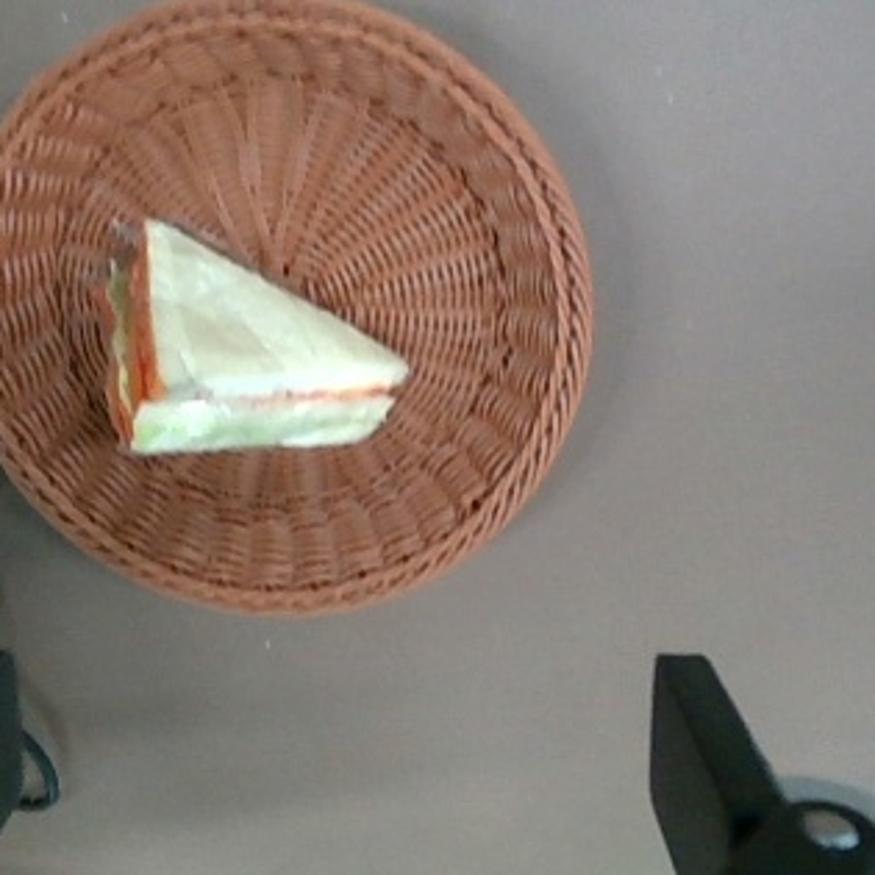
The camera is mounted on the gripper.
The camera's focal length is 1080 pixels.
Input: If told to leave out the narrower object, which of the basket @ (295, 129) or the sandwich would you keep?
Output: the basket
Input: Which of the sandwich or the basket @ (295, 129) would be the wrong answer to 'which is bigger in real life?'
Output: the sandwich
